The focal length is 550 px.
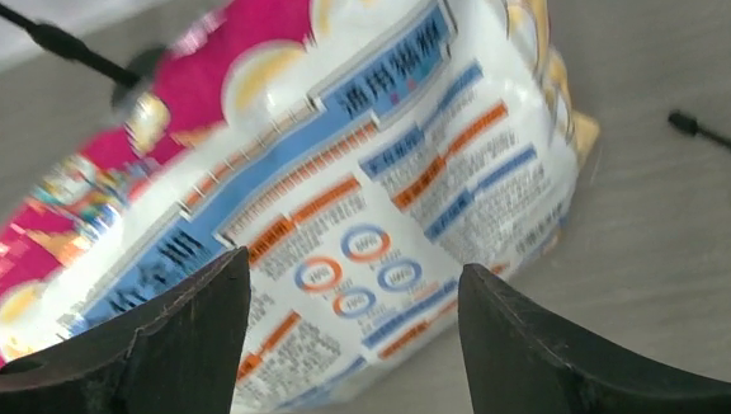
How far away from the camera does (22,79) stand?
71.2cm

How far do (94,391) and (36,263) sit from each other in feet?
0.608

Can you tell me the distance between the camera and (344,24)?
203 mm

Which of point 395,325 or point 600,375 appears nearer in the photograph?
point 600,375

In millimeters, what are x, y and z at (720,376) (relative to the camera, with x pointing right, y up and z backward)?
(236, -113, -366)

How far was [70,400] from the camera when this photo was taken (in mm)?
66

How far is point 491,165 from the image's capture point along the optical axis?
275 millimetres

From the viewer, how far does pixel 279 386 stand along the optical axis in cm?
31.7

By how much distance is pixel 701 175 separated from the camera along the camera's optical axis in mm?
398

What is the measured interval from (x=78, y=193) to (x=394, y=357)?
0.216 m

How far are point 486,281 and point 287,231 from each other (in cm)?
15.0

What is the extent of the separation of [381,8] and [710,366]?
33.4 cm

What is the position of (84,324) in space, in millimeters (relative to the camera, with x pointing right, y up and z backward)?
(-126, -53, -242)

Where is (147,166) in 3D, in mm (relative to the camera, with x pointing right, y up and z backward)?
(-87, 16, -217)

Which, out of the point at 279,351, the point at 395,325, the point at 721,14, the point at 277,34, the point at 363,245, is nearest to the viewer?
the point at 277,34

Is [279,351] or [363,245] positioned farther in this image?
[279,351]

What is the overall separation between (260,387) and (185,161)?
0.152 meters

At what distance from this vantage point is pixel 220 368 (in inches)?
5.51

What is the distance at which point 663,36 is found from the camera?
43.0 cm

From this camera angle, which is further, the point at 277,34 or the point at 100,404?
the point at 277,34

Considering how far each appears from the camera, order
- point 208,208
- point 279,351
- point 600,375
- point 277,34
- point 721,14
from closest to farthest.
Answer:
point 600,375
point 277,34
point 208,208
point 279,351
point 721,14

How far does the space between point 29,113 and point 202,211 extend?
590 millimetres

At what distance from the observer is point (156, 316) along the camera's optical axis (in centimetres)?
10.2
